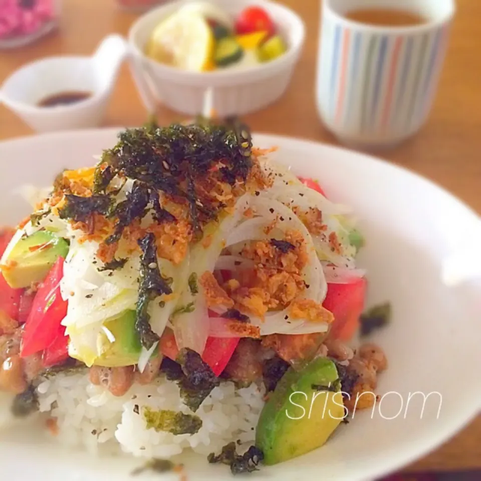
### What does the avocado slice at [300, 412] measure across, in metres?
0.026 m

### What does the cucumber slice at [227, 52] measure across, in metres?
0.017 m

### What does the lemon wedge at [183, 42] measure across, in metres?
0.037 m

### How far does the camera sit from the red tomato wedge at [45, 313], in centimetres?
Looks like 31.9 cm.

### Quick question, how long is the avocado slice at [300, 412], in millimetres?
close to 44 mm

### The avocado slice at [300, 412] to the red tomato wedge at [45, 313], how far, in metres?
I get 0.103 m.

